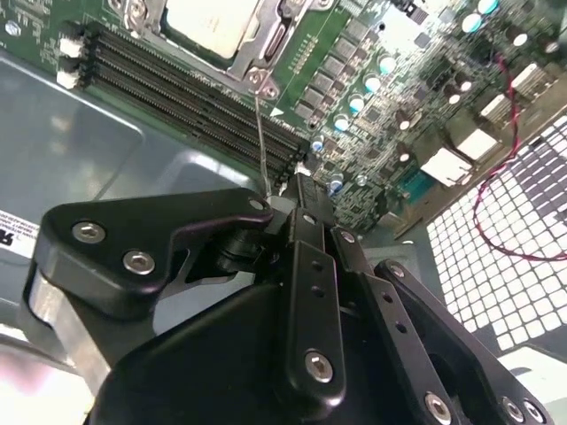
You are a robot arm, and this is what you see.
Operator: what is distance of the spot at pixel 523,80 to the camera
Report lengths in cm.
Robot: ~17.3 cm.
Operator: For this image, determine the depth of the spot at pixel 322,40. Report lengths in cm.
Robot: ~18.8 cm.
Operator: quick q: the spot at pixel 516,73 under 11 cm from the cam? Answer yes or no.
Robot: No.
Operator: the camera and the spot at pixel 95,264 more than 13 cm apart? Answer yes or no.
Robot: No.
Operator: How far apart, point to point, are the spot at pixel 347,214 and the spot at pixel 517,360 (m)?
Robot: ~0.157 m.
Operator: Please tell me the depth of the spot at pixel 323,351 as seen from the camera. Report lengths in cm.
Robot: ~6.6 cm.
